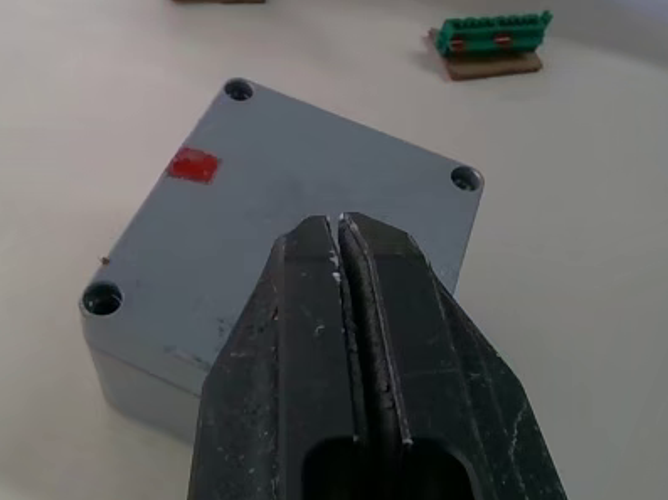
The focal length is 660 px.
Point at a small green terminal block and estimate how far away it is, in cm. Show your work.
Location: (512, 32)
Edges: (434, 40), (543, 31)
Apparent size = sqrt((543 - 434)**2 + (40 - 31)**2) = 109 px
Actual size ~ 4.5 cm
Distance from the camera = focal length * actual size / apparent size = 660 * 4.5 / 109 = 27.2 cm
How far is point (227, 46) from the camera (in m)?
0.27
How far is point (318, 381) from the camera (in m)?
0.06
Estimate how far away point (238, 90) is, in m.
0.18
